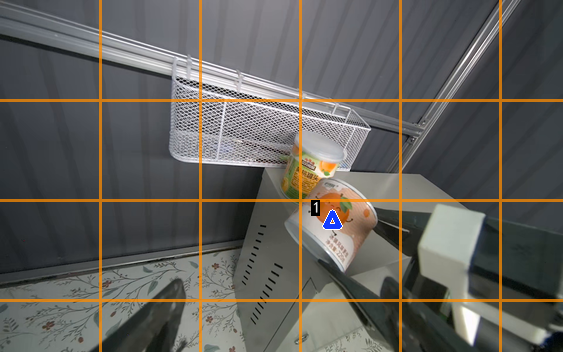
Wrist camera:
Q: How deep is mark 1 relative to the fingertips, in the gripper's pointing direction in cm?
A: 8.2
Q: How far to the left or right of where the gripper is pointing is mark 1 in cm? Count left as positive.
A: -4.8
